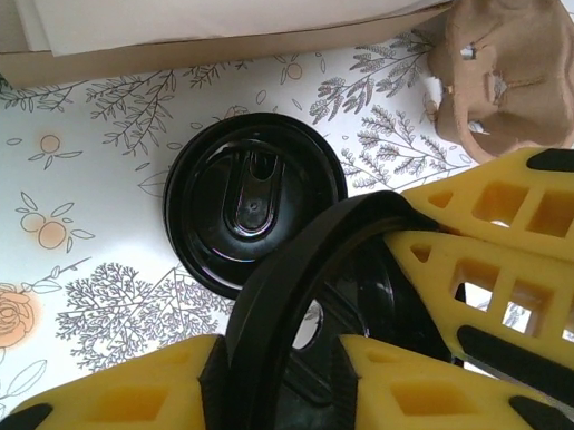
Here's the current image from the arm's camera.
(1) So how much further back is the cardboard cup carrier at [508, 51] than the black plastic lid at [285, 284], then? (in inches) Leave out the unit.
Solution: 8.0
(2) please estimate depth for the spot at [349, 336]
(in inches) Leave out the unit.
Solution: 3.5
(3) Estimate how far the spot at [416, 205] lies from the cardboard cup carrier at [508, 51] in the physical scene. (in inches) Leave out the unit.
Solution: 9.2
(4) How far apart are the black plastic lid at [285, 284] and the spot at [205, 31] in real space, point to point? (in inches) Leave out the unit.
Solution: 4.8
